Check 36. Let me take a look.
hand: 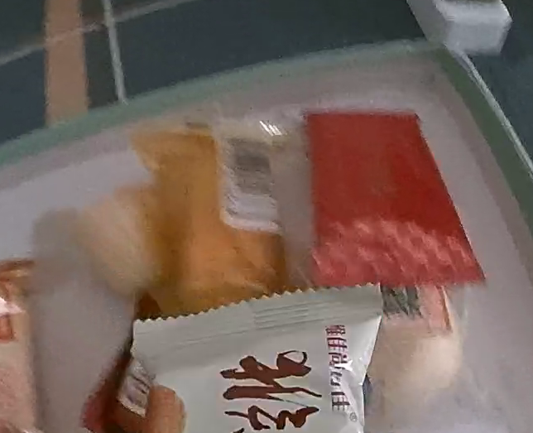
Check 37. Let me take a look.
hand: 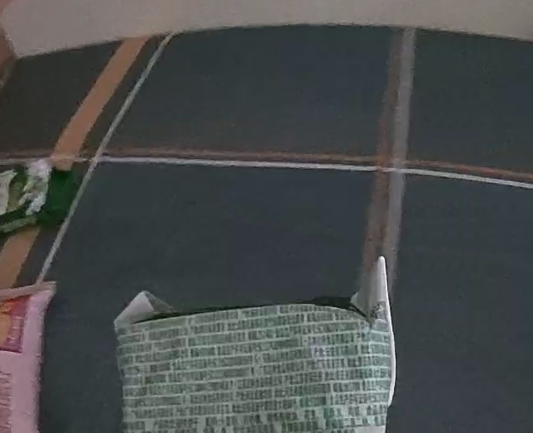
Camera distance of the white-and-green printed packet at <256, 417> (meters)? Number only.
0.097
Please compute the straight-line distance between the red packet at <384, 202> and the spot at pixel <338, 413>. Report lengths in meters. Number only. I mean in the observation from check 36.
0.106
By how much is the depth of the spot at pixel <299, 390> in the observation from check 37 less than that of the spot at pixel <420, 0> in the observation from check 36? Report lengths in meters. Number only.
0.206
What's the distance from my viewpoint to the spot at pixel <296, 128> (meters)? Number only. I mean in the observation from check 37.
0.331
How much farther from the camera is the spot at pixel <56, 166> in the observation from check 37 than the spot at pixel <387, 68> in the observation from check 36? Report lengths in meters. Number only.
0.086
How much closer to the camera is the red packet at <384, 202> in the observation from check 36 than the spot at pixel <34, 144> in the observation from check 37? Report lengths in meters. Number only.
0.184
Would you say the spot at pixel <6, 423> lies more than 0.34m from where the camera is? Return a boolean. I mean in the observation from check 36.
false
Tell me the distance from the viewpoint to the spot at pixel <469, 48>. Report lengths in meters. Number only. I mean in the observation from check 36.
0.299
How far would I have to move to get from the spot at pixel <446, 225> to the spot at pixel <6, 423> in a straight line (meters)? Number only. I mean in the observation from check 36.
0.188
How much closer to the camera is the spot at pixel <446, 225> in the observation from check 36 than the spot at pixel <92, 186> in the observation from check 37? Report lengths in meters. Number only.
0.147
